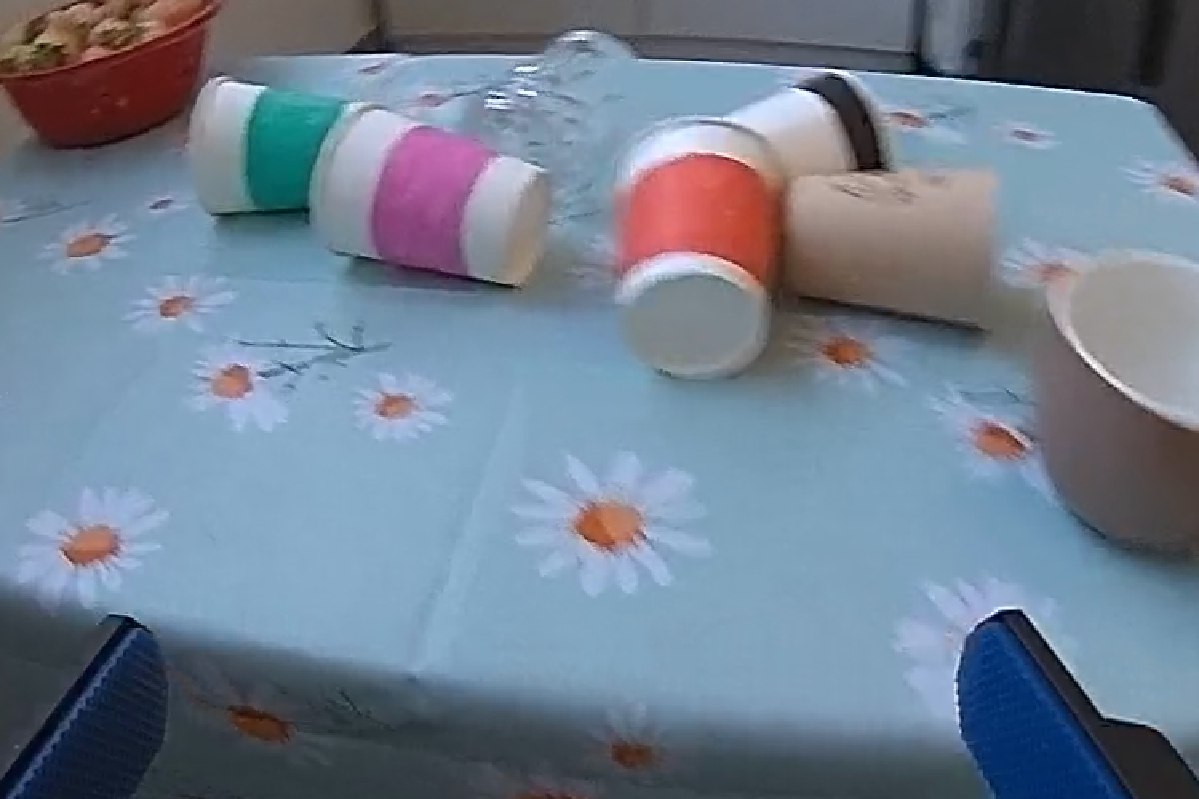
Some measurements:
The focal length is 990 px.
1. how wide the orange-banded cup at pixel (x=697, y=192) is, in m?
I'd say 0.064 m.
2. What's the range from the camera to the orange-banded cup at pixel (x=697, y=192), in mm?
That's 378 mm.
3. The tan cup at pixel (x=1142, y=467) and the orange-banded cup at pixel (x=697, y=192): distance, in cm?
About 19.6 cm apart.
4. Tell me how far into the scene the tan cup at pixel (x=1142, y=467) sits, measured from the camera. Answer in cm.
Close to 26.3 cm.
